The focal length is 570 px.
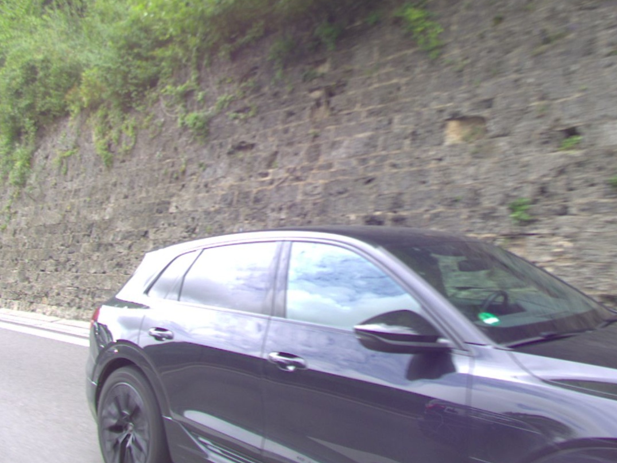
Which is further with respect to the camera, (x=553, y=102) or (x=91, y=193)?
(x=91, y=193)

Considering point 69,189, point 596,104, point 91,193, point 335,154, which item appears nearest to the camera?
point 596,104

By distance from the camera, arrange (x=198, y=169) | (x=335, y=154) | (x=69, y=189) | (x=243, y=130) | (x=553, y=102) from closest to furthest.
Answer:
(x=553, y=102)
(x=335, y=154)
(x=243, y=130)
(x=198, y=169)
(x=69, y=189)

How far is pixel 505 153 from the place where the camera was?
6214 mm

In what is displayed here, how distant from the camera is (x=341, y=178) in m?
7.75

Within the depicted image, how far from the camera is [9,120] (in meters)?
16.9

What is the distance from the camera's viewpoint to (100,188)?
12.8m

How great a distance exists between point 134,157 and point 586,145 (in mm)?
9024

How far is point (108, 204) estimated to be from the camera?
12249mm

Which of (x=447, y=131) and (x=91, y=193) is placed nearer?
(x=447, y=131)

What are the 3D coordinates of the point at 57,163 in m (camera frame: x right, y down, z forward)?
(-6.28, -1.66, 14.58)

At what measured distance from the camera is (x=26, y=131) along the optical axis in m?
17.0

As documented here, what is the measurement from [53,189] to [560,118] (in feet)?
40.9

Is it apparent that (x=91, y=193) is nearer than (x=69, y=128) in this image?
Yes

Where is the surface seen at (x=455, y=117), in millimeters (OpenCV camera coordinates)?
(1760, -1318, 6826)

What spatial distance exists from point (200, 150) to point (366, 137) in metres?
3.81

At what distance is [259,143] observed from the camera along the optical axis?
923cm

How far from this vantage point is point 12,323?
12.5 metres

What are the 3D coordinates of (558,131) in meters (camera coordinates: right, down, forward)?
(2.59, -1.01, 5.88)

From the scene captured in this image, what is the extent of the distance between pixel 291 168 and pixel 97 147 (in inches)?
253

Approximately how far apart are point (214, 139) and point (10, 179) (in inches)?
388

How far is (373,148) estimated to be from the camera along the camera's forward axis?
7463mm

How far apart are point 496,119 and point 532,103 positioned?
1.35ft
